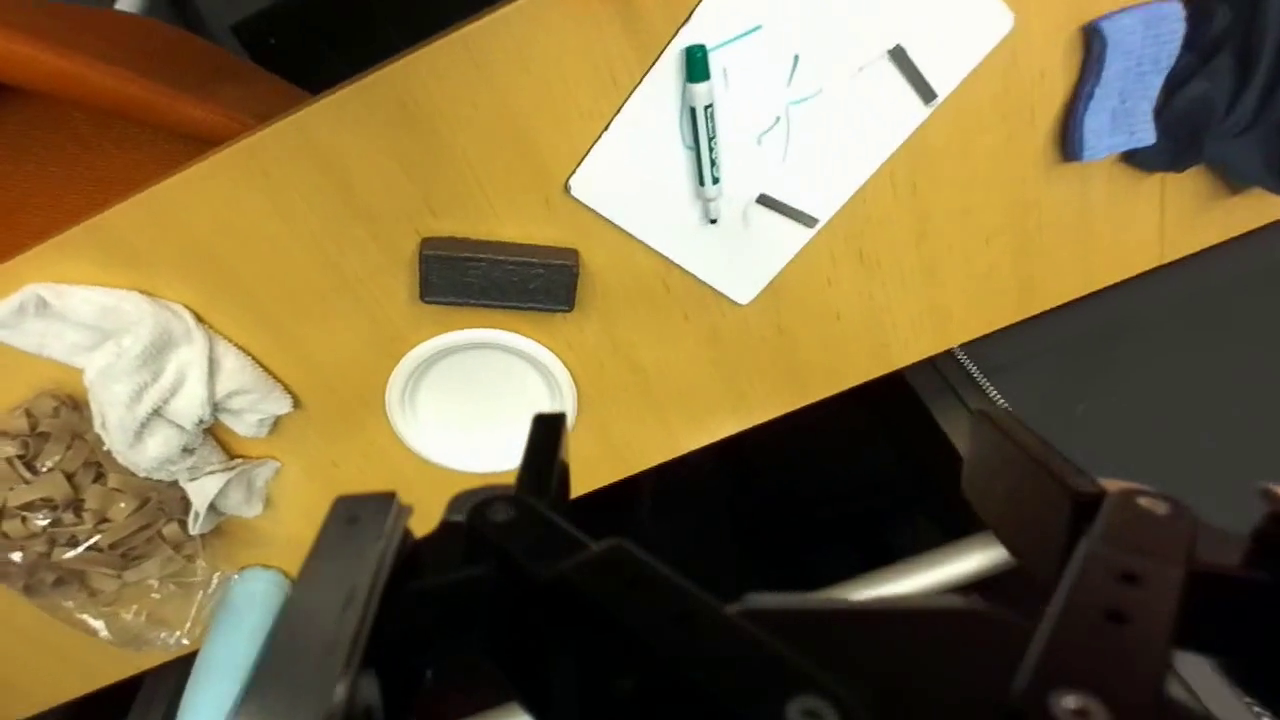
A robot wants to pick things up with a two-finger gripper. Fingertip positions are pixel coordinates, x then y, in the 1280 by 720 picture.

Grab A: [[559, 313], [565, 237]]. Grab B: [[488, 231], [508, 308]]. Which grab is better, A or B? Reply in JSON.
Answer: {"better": "B", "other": "off_balance"}

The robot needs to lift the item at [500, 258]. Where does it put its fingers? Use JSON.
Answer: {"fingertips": [[505, 224], [507, 315]]}

